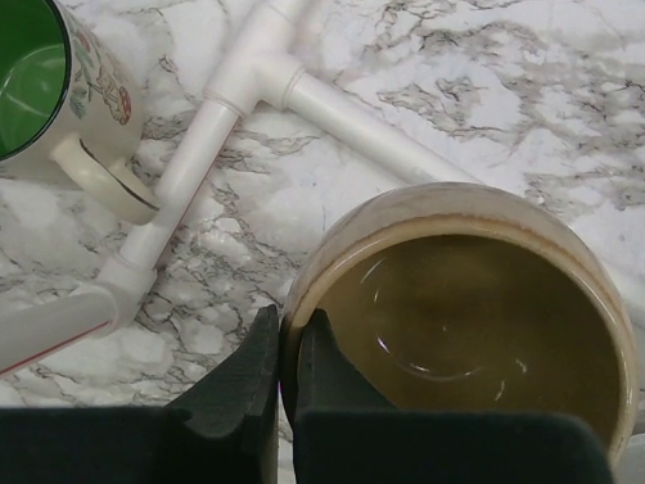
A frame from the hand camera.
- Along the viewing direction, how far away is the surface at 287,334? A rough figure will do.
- Roughly 13 centimeters from the viewpoint.
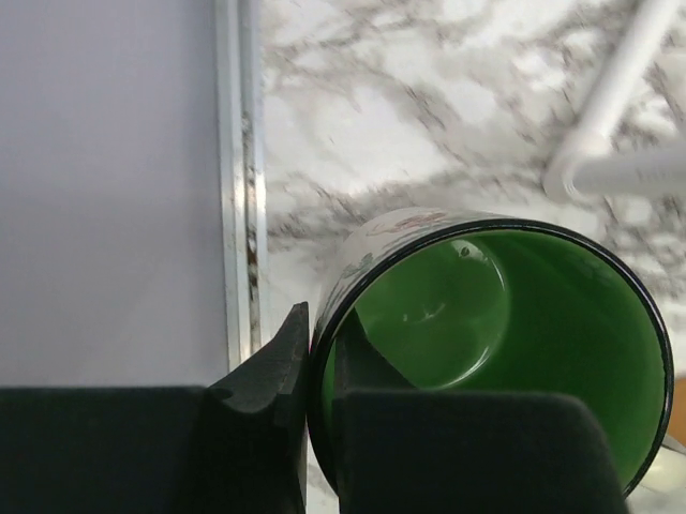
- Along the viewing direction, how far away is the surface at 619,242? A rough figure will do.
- Roughly 33 centimeters from the viewpoint.
